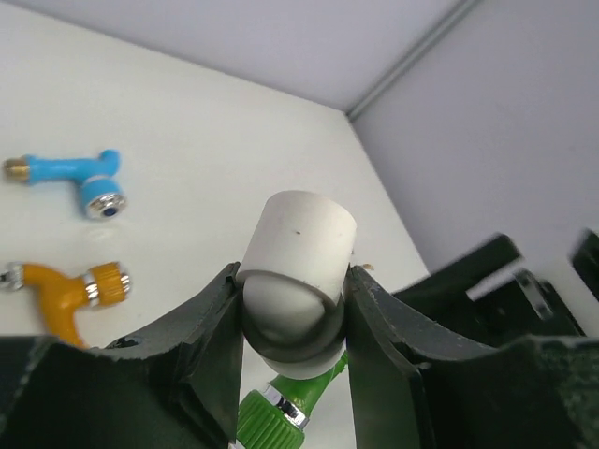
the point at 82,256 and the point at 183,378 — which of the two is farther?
the point at 82,256

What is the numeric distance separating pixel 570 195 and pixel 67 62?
81.3 centimetres

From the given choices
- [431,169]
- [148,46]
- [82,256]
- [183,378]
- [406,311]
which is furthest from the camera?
[431,169]

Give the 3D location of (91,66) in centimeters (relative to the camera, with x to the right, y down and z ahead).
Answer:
(-27.4, -21.3, 47.4)

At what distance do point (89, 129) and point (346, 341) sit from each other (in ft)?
1.398

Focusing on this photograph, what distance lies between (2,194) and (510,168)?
2.587 ft

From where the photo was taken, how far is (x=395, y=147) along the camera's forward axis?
882mm

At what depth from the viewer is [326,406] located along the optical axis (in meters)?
0.444

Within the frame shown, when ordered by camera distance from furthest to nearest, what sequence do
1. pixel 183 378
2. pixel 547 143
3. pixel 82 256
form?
pixel 547 143
pixel 82 256
pixel 183 378

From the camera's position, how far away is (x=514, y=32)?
696 mm

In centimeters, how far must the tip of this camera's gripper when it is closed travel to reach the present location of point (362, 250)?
52.5

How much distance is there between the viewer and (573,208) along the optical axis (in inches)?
25.54

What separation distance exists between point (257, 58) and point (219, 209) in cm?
34.6

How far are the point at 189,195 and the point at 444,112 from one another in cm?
59.8

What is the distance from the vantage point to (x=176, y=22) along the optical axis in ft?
1.814

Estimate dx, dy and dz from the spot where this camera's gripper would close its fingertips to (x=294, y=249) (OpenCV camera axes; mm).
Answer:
(-1, -11, -28)

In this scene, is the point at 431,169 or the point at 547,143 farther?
the point at 431,169

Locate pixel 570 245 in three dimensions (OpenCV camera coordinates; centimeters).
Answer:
(48.5, 2.7, 65.5)

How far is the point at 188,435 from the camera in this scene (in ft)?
0.247

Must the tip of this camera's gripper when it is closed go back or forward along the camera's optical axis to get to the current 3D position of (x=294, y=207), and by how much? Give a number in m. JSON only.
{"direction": "back", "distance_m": 0.018}

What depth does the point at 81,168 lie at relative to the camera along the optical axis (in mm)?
369

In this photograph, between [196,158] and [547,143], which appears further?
[547,143]

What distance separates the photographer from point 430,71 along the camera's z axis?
2.663ft

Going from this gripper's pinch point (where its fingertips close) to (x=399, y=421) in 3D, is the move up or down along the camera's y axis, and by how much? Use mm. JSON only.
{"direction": "down", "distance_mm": 21}

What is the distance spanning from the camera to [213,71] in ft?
2.127

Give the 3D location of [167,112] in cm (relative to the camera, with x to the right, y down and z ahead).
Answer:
(-19.2, -16.8, 52.1)

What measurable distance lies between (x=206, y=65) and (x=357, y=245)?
418 mm
